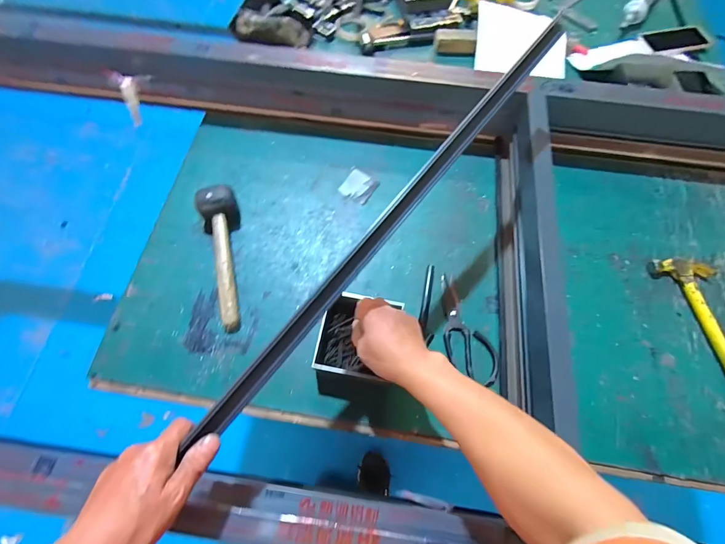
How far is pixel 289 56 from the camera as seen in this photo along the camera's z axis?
74.6 cm

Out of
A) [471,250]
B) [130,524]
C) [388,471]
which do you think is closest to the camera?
[130,524]

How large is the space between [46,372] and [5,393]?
0.23m

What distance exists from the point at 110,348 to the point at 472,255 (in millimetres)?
629

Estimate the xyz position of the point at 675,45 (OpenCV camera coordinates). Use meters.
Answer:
(0.769, -0.556, 0.895)

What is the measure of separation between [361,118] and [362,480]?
102.8cm

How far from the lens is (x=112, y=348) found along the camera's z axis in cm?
58.2

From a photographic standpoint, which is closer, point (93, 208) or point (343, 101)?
point (343, 101)

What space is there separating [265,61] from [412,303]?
56.7 centimetres

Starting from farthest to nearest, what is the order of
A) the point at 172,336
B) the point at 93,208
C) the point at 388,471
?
1. the point at 93,208
2. the point at 388,471
3. the point at 172,336

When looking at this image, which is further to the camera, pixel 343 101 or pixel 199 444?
pixel 343 101

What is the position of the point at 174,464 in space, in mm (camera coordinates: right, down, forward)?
(-176, 180, 343)

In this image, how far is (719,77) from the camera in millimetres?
844

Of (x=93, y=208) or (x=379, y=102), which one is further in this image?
(x=93, y=208)

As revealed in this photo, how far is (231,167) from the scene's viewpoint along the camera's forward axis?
75.4 cm

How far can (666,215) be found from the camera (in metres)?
0.71

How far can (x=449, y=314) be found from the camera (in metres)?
0.62

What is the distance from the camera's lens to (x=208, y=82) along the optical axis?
0.75 meters

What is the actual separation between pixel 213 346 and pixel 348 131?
0.52 metres

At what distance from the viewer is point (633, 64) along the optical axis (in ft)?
2.59

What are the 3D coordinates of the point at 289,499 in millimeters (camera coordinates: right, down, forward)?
(-90, 281, 451)

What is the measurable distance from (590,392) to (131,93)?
1.02 m

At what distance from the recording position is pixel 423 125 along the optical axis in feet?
2.46
